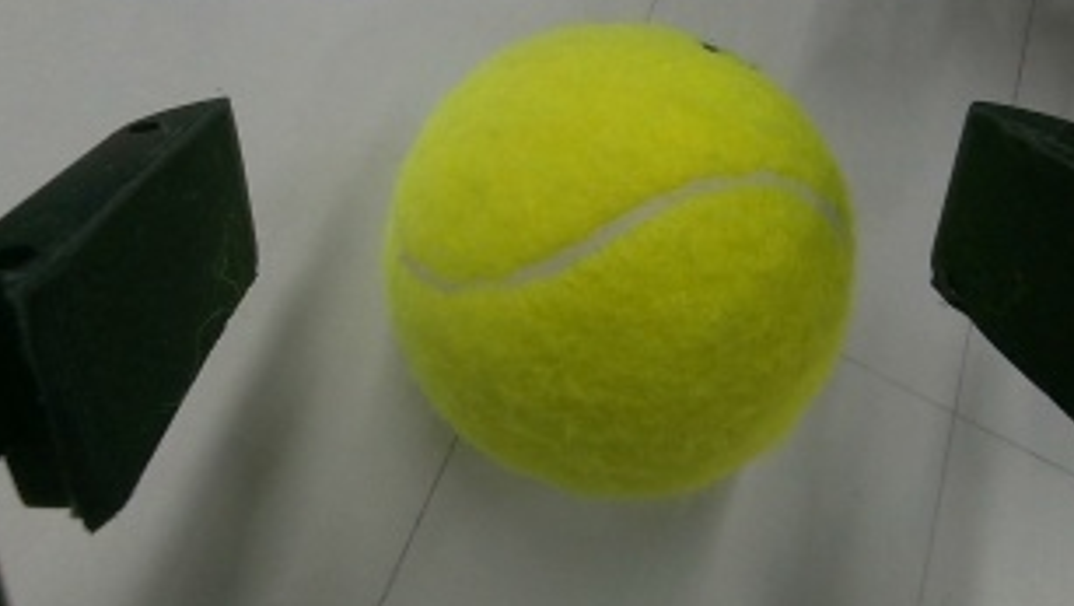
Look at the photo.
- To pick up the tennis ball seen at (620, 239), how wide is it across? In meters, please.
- Approx. 0.06 m
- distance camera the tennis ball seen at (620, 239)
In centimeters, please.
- Approx. 8 cm
